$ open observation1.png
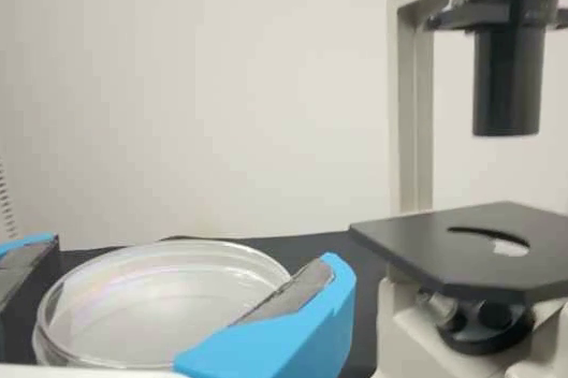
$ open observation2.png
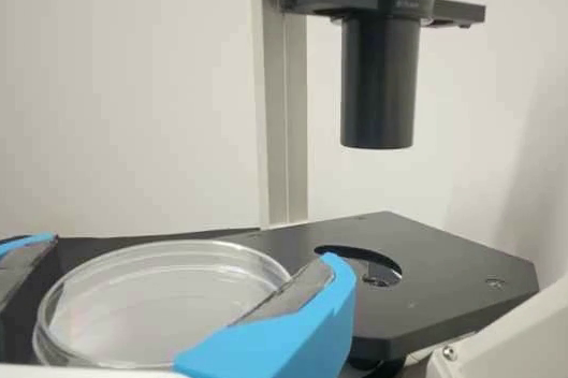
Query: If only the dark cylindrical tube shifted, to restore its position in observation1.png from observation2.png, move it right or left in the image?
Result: right
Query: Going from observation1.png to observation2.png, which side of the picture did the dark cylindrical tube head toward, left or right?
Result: left
